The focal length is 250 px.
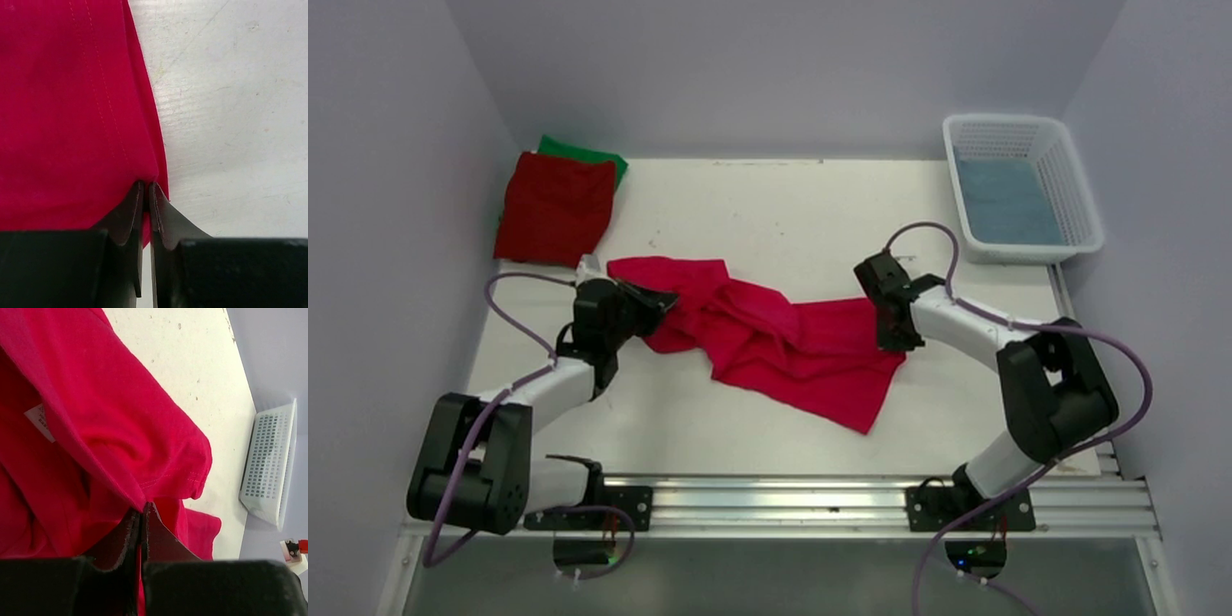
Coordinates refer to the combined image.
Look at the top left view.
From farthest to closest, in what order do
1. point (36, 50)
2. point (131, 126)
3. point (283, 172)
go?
1. point (283, 172)
2. point (131, 126)
3. point (36, 50)

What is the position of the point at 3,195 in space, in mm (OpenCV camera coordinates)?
(-91, 25, 148)

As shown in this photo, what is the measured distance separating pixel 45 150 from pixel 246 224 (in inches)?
6.59

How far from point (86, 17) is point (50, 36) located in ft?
0.064

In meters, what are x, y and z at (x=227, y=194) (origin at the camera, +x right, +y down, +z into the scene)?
(0.056, 0.031, 0.192)

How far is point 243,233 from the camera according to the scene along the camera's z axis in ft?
0.707

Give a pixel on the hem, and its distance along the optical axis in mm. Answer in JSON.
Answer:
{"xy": [104, 96], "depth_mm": 138}

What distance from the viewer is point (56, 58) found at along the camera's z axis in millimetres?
126

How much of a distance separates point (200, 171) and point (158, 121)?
1.98 inches

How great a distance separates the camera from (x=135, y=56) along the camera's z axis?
0.134 metres

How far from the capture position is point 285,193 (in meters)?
0.205

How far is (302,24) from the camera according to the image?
14.9cm

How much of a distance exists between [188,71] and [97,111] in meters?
0.057

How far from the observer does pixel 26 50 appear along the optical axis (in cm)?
12.1

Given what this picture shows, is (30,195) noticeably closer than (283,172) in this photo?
Yes

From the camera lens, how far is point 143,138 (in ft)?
0.494

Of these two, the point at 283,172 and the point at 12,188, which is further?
the point at 283,172

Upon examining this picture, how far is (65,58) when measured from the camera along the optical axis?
12.7 cm
